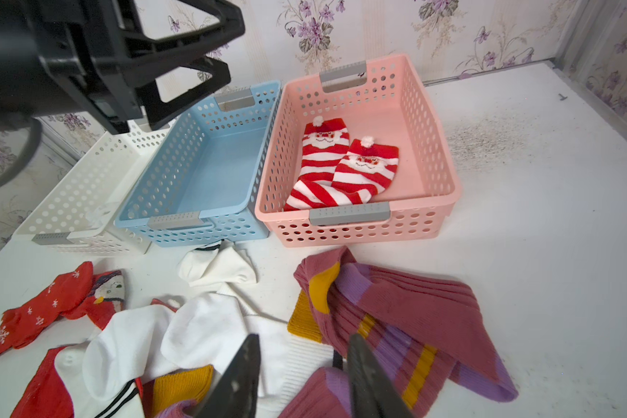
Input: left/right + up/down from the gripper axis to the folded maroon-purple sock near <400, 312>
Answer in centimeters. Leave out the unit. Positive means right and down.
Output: (9.0, 8.9)
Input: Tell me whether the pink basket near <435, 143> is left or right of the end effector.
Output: right
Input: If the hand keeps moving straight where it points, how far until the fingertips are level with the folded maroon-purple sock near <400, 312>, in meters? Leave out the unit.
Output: 0.096
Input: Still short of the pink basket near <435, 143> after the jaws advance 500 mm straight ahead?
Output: no
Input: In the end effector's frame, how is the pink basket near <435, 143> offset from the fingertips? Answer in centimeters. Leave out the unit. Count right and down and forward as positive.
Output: (15.5, -2.5, 22.3)
